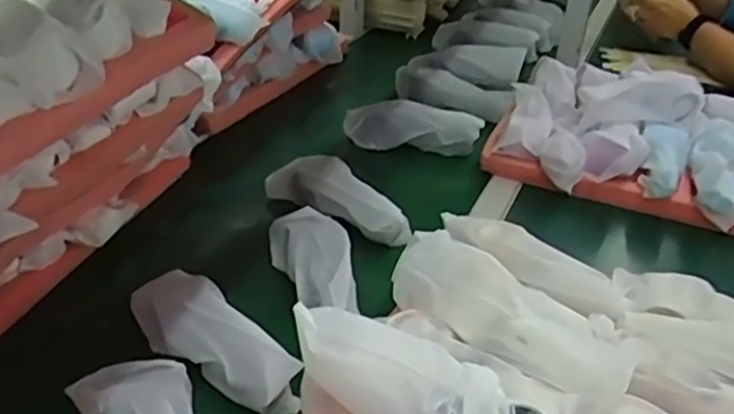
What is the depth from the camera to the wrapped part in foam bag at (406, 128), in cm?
92.1
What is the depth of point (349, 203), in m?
0.748
